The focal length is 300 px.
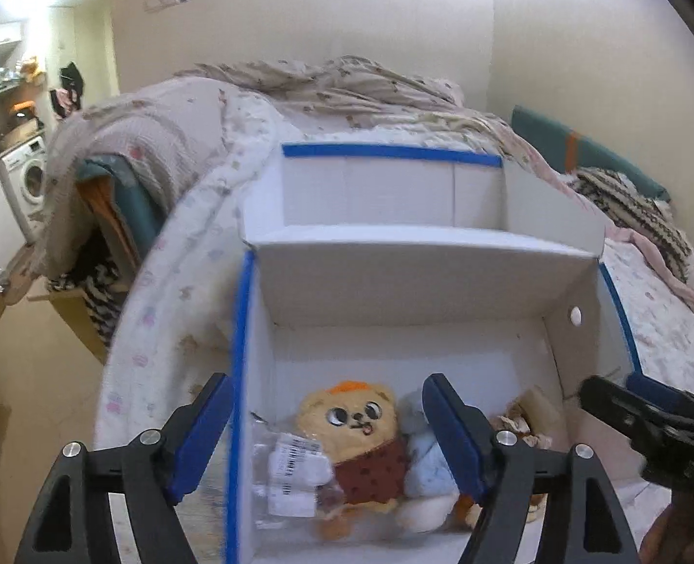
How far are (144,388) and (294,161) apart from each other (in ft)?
1.15

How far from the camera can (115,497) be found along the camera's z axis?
159 mm

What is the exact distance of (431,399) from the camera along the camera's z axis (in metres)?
0.10

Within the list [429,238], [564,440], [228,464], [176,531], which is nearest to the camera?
[176,531]

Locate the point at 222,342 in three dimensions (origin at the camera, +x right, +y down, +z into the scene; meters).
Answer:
(-0.135, 0.065, 0.302)

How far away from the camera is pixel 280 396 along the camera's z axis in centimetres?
26.2

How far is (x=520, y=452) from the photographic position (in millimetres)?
64

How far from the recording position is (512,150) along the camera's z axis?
88.2 centimetres

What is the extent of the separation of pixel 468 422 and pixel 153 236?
0.51 metres

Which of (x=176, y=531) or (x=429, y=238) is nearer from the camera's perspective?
(x=176, y=531)

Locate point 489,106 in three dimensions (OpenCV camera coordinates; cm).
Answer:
(88.3, -107.6, 145.6)

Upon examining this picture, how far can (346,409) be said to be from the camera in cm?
20.4

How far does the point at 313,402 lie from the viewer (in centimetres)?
20.9

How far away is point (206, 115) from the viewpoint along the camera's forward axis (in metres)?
0.67

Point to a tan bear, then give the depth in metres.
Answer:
(356, 441), 0.193 metres

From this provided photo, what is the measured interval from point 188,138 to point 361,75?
1.01 metres

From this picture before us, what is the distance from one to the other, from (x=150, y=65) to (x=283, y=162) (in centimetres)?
141.6

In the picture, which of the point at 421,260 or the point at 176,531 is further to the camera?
the point at 421,260
